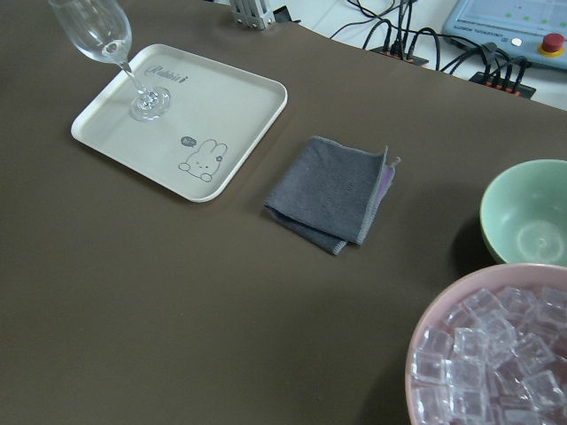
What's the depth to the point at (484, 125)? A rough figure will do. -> 51 centimeters
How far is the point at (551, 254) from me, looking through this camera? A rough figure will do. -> 41 centimeters
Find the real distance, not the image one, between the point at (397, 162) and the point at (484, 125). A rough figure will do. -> 12 centimeters
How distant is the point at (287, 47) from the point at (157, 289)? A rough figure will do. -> 42 centimeters
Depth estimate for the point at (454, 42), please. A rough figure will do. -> 70 centimeters
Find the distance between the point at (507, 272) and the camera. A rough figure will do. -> 34 centimeters
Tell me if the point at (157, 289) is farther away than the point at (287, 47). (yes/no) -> no
